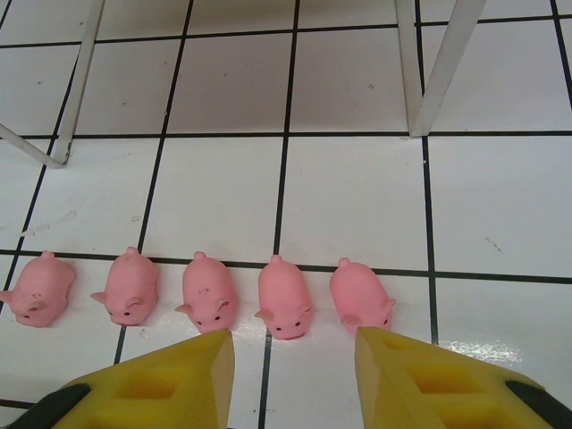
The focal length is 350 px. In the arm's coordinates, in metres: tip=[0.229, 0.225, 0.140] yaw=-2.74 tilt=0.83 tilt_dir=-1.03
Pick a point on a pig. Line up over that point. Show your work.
Pig: at (287, 315)
Where the gripper would land: (325, 349)
Offset right in the picture ≈ -0.019 m
Offset up in the picture ≈ 0.018 m
Picture right, in the arm's axes = (cos(yaw), sin(yaw)) = (cos(-2.74), sin(-2.74)) = (-0.920, -0.391)
Picture up, in the arm's axes = (-sin(yaw), cos(yaw)) = (0.391, -0.920)
Move = offset right × picture right + offset up × picture up = -0.019 × (-0.920, -0.391) + 0.018 × (0.391, -0.920) = (0.025, -0.009) m
New position = tip + move = (0.229, 0.225) + (0.025, -0.009) = (0.254, 0.216) m
Length of the move = √(0.025² + (-0.009)²) = 0.027 m
Lined up to begin with (within 0.02 m)? 0.027 ≥ 0.02, so no
